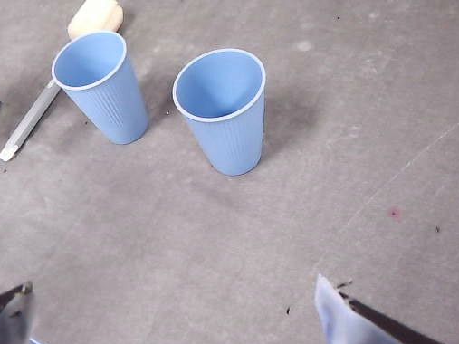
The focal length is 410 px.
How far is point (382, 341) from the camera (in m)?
0.099
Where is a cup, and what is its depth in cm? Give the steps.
Position in the image: (92, 68)
Edges: (81, 37), (114, 142)
Size in pixels = √((114 - 81)² + (142 - 37)²) = 110 px
Actual size ≈ 11.8 cm
Depth = focal length × actual size / size in pixels = 410 × 11.8 / 110 = 44.0 cm
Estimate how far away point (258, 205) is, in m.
0.414
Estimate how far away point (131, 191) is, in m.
0.464
